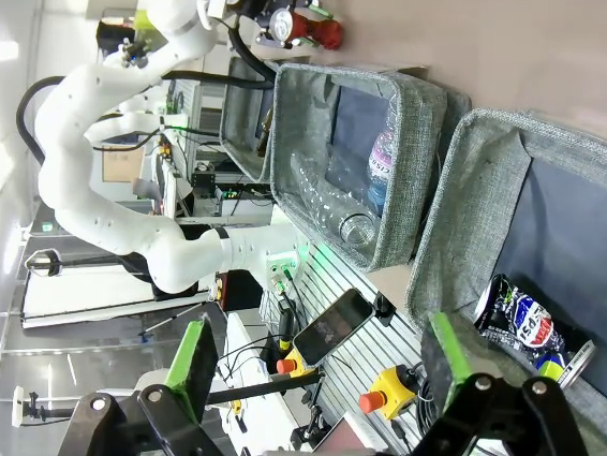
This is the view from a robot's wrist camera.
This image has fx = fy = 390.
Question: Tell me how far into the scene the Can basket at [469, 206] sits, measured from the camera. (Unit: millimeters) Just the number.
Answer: 374

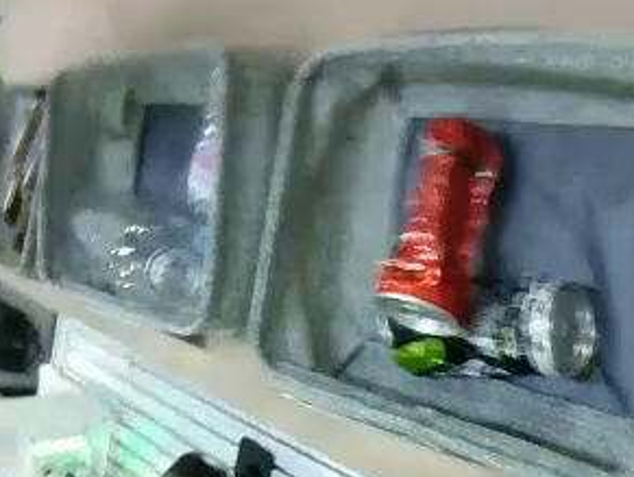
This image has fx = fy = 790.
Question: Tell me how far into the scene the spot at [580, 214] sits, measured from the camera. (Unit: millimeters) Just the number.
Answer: 451

